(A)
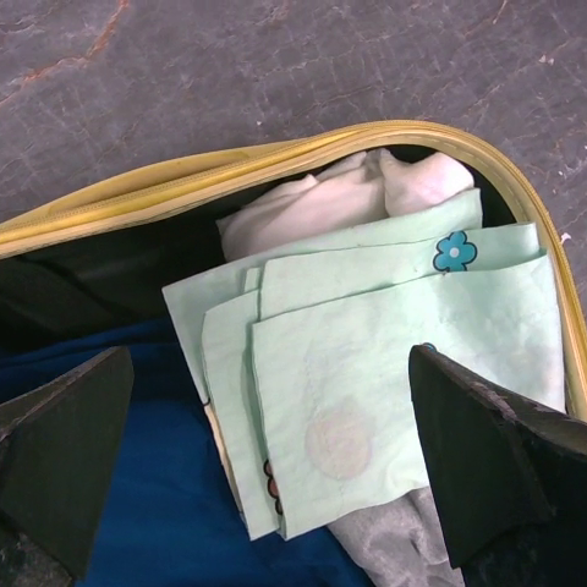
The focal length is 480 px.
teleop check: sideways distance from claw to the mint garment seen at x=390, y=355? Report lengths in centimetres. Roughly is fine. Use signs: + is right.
6
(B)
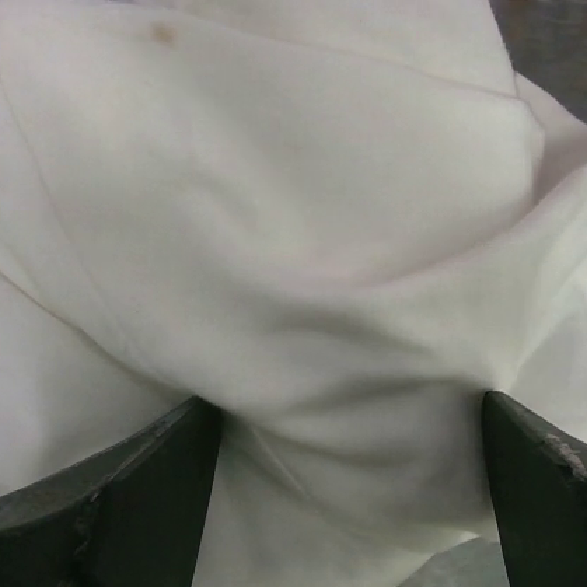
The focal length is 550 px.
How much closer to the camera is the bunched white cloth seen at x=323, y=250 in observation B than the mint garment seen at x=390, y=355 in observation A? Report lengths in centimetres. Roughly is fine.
12
